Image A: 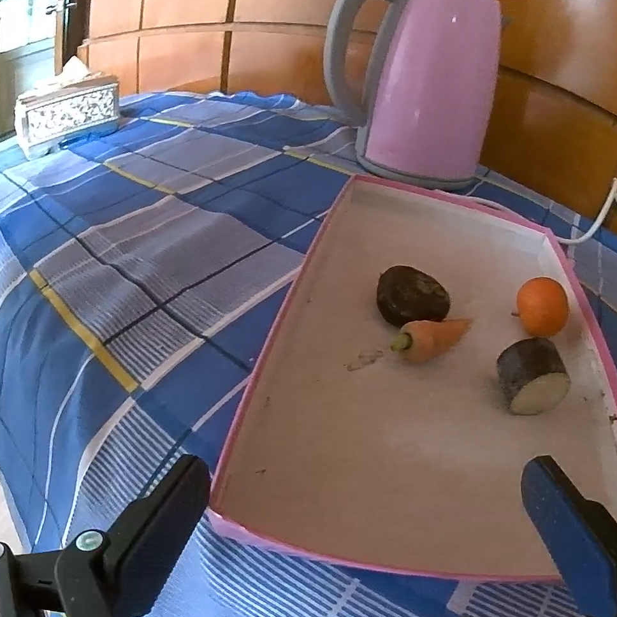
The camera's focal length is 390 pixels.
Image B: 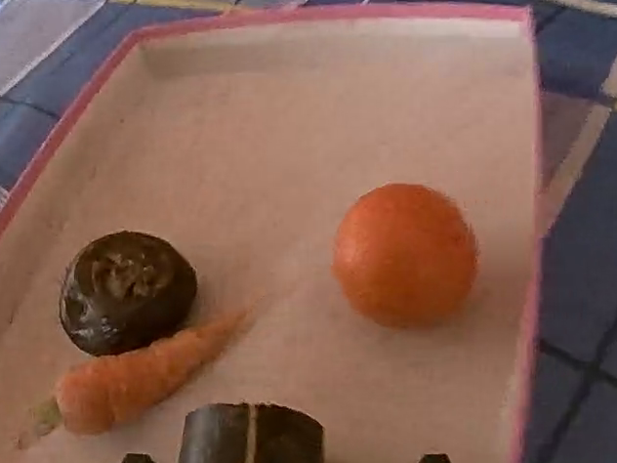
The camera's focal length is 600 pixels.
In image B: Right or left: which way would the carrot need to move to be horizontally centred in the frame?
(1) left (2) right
(2) right
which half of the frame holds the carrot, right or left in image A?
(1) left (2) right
(2) right
